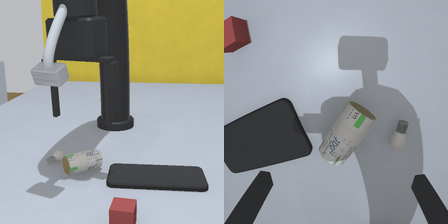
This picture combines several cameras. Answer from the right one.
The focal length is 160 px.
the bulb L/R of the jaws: right
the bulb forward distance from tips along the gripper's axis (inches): 3.0
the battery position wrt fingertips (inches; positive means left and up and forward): (-0.1, 0.3, 2.3)
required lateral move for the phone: left
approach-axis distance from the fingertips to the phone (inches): 3.3
